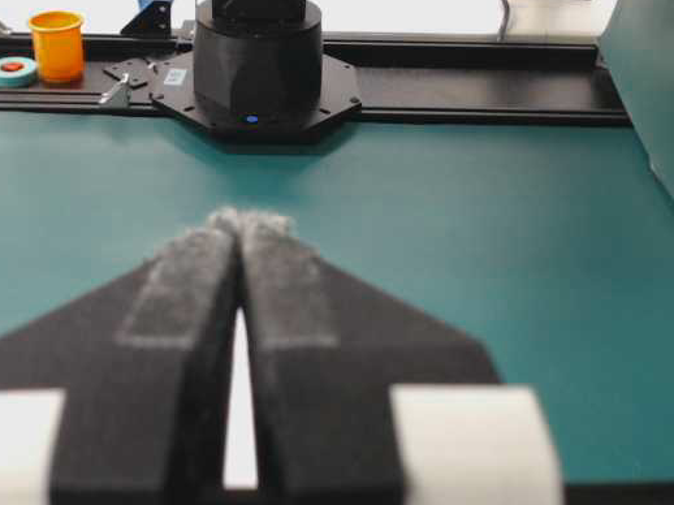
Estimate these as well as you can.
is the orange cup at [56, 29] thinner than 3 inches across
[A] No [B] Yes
[B] Yes
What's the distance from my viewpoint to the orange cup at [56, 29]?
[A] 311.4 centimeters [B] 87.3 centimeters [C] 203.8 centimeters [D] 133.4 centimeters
[B] 87.3 centimeters
